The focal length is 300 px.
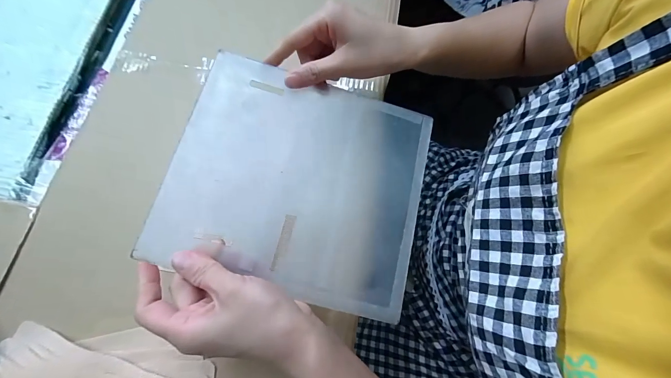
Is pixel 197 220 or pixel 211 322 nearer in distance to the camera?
pixel 211 322

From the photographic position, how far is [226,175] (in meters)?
0.249

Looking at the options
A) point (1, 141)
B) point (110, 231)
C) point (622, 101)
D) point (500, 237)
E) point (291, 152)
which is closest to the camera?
point (622, 101)

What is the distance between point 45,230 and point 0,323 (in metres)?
0.091

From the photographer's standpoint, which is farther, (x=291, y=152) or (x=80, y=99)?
(x=80, y=99)

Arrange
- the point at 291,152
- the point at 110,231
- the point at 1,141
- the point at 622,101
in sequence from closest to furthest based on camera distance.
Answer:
the point at 622,101 → the point at 291,152 → the point at 110,231 → the point at 1,141

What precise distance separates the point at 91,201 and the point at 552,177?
0.425 m

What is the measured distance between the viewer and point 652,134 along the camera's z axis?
0.524 feet

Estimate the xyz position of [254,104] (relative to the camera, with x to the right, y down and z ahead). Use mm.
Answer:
(-74, -77, 269)

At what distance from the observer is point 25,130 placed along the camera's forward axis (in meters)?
0.346

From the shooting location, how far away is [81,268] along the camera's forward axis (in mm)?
299

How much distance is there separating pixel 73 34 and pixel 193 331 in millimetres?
440

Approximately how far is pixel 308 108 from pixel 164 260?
175mm

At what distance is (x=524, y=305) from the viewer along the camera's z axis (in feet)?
0.626

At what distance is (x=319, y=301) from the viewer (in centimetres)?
23.6

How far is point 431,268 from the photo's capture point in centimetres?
40.1

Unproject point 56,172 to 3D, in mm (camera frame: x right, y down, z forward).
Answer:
(-317, -19, 336)

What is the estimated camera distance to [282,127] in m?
0.268

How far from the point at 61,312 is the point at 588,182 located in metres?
0.453

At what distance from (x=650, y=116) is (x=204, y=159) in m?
0.297

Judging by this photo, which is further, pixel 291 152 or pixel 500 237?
pixel 291 152

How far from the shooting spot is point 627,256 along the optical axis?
160mm

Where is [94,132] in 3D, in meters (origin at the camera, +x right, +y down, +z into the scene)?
(-0.292, -0.069, 0.357)
